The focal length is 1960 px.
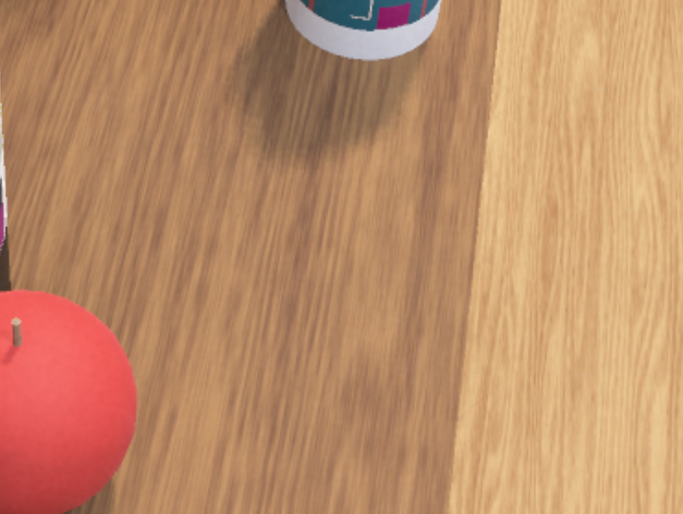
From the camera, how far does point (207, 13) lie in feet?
2.384

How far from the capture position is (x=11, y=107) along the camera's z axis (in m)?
0.689

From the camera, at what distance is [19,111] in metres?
0.688

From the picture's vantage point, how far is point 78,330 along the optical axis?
1.841 ft

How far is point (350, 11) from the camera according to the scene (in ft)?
2.300

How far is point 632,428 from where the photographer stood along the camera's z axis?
1.470 m

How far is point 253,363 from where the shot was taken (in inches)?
24.83
